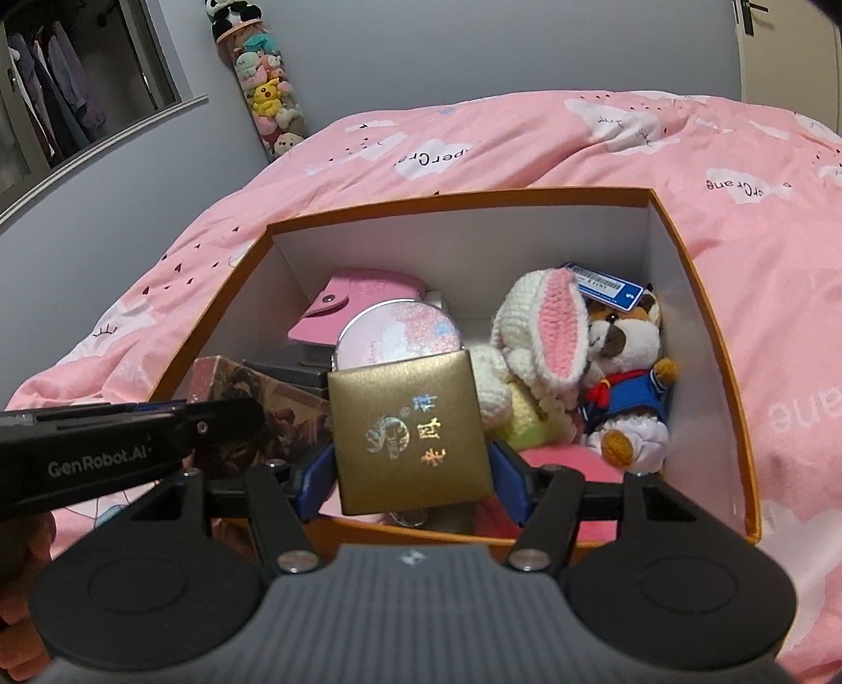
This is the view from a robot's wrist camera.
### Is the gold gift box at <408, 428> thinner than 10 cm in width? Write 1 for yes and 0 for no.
1

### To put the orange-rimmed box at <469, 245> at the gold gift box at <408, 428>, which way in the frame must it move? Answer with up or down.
down

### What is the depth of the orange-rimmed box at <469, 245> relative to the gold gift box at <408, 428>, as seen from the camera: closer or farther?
farther

